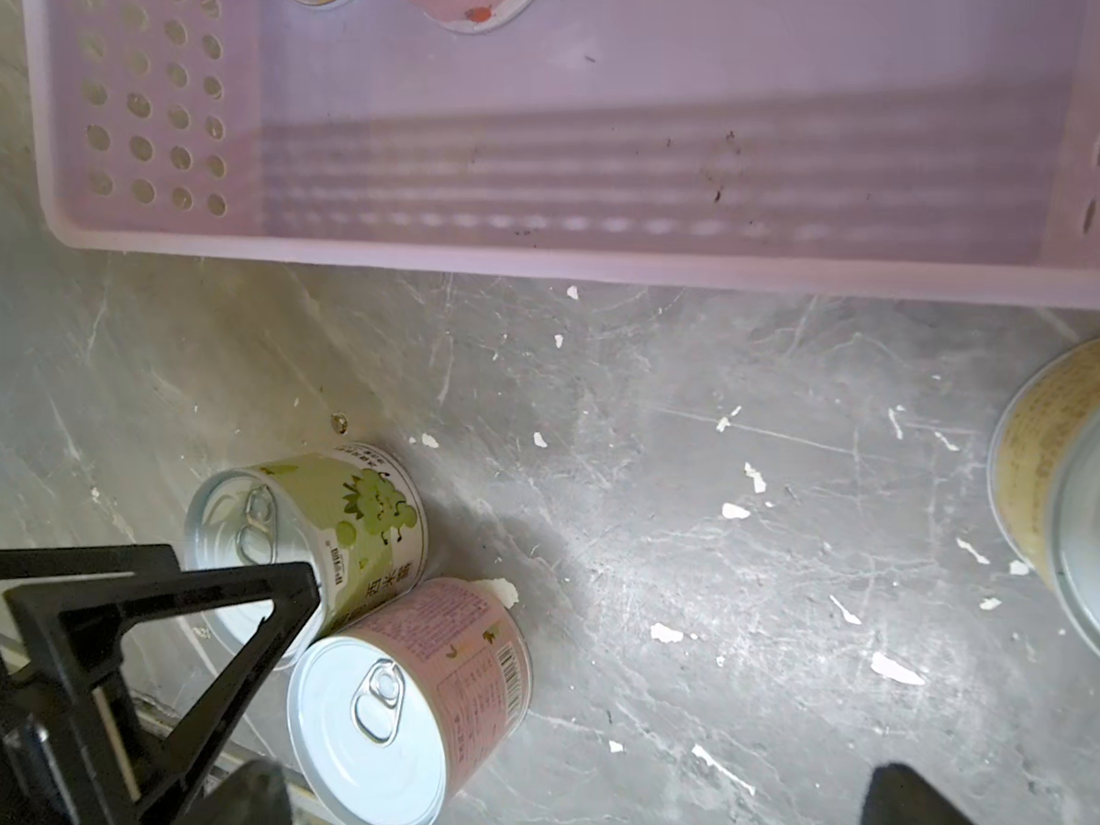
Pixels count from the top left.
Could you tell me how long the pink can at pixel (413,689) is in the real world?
The longest measurement of the pink can at pixel (413,689) is around 9.9 centimetres.
